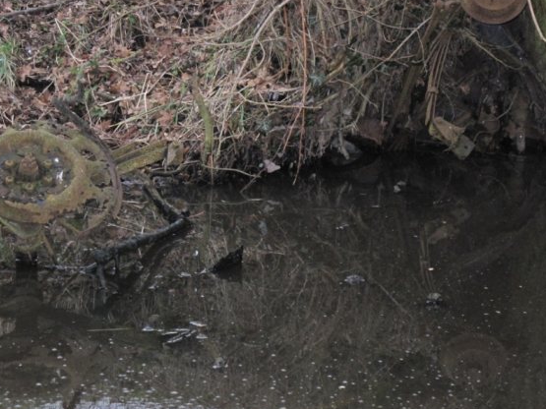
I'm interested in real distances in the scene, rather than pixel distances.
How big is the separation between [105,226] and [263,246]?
1.04m

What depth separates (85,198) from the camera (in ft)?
17.1

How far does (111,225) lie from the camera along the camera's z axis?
6597 mm

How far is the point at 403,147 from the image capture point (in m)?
8.58

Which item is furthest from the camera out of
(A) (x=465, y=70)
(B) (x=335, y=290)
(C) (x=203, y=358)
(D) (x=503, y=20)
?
(A) (x=465, y=70)

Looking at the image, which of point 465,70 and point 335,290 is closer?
point 335,290

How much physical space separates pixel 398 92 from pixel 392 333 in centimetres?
355

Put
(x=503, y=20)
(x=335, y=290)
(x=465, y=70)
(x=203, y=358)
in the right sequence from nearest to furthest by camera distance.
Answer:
(x=203, y=358) < (x=335, y=290) < (x=503, y=20) < (x=465, y=70)

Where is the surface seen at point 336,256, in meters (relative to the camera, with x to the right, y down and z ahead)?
(0.39, 0.32, 6.24)

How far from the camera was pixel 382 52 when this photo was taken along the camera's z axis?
807 cm

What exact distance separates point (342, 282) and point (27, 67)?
4123mm

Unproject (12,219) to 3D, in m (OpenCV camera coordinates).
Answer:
(-1.36, 0.08, 5.26)

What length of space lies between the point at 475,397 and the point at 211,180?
3538 millimetres

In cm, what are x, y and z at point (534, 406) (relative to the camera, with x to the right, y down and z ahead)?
(114, 88, 444)

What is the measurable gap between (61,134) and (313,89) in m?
2.29

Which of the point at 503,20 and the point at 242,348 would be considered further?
the point at 503,20

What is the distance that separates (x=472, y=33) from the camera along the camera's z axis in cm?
811

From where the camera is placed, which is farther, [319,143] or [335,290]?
[319,143]

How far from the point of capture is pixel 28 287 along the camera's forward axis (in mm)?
5600

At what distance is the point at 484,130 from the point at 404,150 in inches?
27.6

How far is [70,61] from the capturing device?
880cm

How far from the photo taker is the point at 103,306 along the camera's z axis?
5.41m

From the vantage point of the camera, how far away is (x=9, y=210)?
17.1 ft
